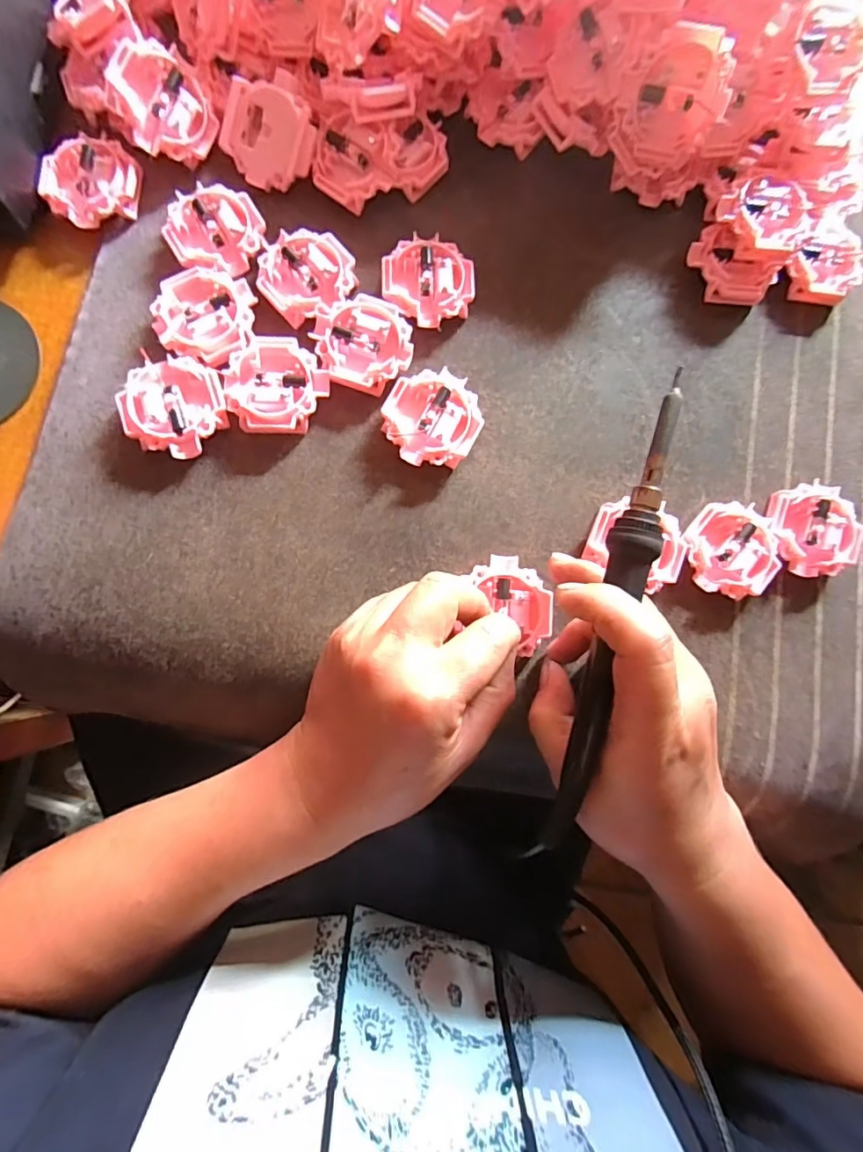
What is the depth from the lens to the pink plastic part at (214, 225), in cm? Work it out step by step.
Opposite edges: (161, 230), (266, 230)
Real span across the line of sight ≈ 6.0 cm
Span in pixels = 266 − 161 = 105 px
Focal length ≈ 500 px
Depth = focal length × real span ÷ span in pixels = 500 × 6.0 ÷ 105 = 28.6 cm
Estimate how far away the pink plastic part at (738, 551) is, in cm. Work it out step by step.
Opposite edges: (736, 501), (736, 601)
Real span across the line of sight ≈ 5.7 cm
Span in pixels = 601 − 501 = 100 px
Depth = focal length × real span ÷ span in pixels = 500 × 5.7 ÷ 100 = 28.5 cm
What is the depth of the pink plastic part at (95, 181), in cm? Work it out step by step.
Opposite edges: (38, 181), (142, 181)
Real span across the line of sight ≈ 6.0 cm
Span in pixels = 142 − 38 = 104 px
Depth = focal length × real span ÷ span in pixels = 500 × 6.0 ÷ 104 = 28.8 cm
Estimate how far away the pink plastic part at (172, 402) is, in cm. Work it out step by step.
Opposite edges: (116, 408), (226, 408)
Real span across the line of sight ≈ 6.0 cm
Span in pixels = 226 − 116 = 110 px
Depth = focal length × real span ÷ span in pixels = 500 × 6.0 ÷ 110 = 27.3 cm
